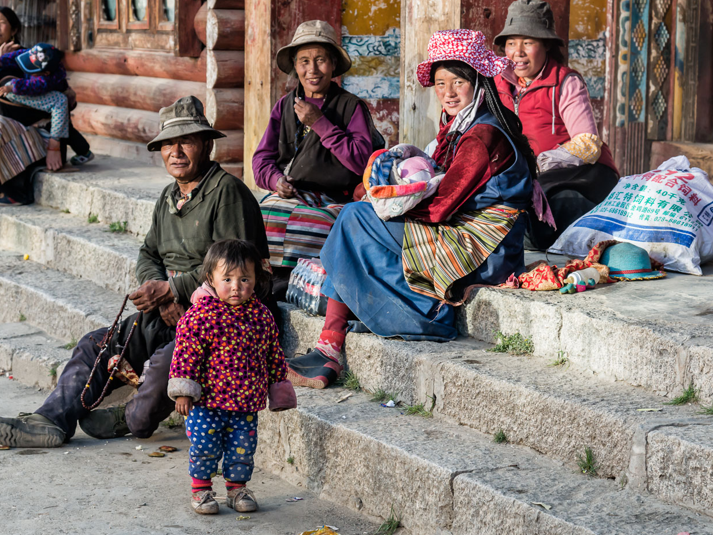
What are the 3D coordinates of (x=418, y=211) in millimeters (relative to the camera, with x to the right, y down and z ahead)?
(259, -235, 4338)

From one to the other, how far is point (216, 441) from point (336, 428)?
0.45 metres

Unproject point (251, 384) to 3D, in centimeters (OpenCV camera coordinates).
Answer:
(-38, 43, 377)

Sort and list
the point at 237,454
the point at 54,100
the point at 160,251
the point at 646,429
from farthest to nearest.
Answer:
the point at 54,100, the point at 160,251, the point at 237,454, the point at 646,429

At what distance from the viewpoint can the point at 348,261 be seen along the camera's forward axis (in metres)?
4.42

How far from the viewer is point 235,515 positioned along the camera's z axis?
12.4ft

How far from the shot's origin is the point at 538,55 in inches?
209

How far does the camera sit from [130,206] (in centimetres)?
682

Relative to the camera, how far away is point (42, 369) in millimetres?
5565

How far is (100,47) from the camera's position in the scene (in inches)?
384

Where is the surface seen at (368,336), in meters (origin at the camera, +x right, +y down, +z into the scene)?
(0.05, 0.29, 4.35)

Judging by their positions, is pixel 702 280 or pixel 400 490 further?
pixel 702 280

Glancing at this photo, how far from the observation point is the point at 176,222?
4604 millimetres

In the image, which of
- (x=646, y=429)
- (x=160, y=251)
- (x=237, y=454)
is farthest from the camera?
(x=160, y=251)

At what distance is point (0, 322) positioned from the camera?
22.0 ft

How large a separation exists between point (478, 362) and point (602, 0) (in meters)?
4.21

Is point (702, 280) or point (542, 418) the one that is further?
point (702, 280)

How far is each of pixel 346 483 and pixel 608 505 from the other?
1081 mm

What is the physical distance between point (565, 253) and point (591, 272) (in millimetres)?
655

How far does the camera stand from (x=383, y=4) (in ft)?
22.4

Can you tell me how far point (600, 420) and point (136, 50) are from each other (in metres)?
6.83

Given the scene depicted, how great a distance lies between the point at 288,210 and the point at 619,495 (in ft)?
8.13

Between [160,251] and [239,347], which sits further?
[160,251]
